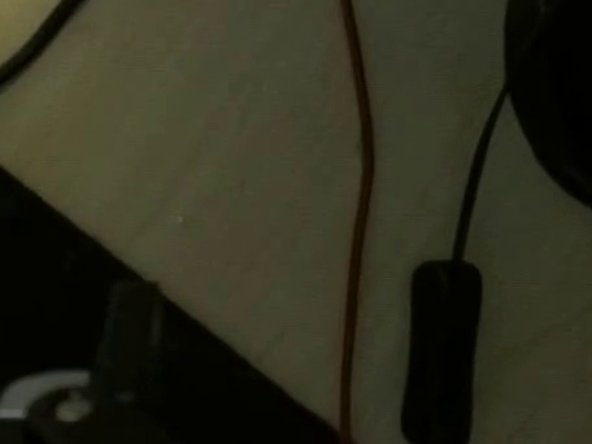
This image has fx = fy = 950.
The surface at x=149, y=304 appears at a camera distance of fifteen centimetres.
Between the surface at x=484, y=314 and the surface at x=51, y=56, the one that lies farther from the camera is the surface at x=484, y=314.
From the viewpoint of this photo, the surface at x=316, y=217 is thirty centimetres away.
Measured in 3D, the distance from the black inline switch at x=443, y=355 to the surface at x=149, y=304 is eighteen centimetres.
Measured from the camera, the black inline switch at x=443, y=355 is thirty-one centimetres away.
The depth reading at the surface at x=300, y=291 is thirty centimetres.
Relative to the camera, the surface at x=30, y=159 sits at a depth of twenty-seven centimetres.
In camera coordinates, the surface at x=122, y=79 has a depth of twenty-eight centimetres.
